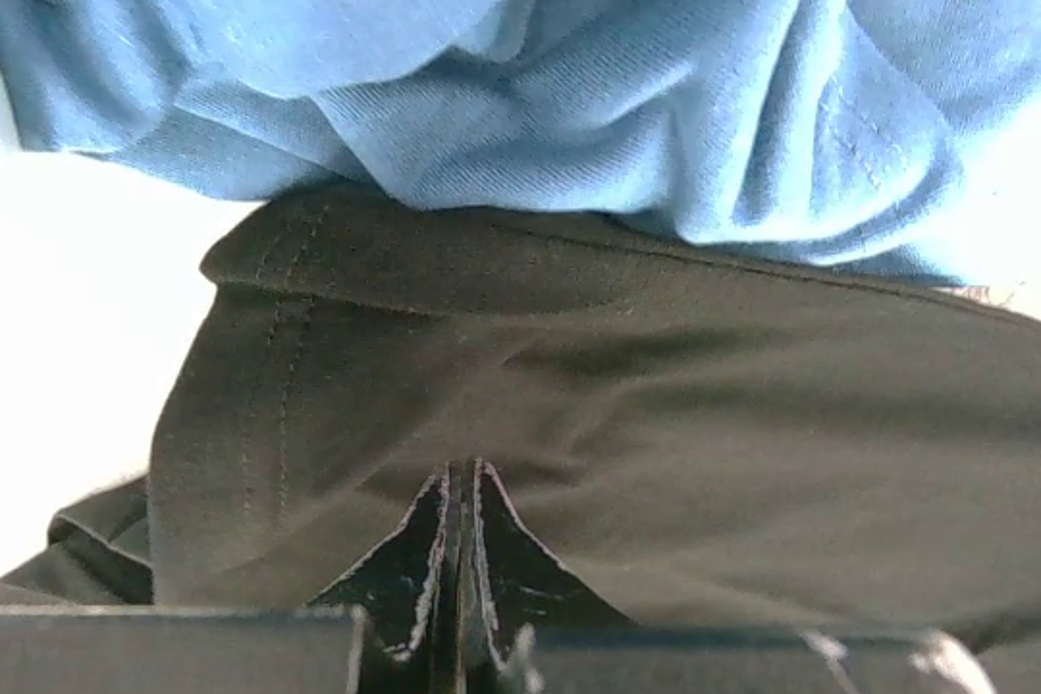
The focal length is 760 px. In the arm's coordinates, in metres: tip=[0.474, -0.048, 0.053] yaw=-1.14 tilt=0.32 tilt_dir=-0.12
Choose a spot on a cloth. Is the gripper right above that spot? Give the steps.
Cloth: pixel (679, 76)
Going straight down, the gripper lands at: (449, 429)
Error right in the picture ≈ 0.025 m
Error up in the picture ≈ 0.079 m
Picture right, in the arm's axes = (cos(yaw), sin(yaw)) = (cos(-1.14), sin(-1.14)) = (0.418, -0.909)
Picture up, in the arm's axes = (-sin(yaw), cos(yaw)) = (0.909, 0.418)
Move = error right · picture right + error up · picture up = 0.025 · (0.418, -0.909) + 0.079 · (0.909, 0.418) = (0.082, 0.010) m
Goal = tip + move = (0.474, -0.048) + (0.082, 0.010) = (0.556, -0.038) m
Length of the move = √(0.082² + 0.010²) = 0.083 m
Lined up (within 0.02 m)? 0.083 ≥ 0.02, so no
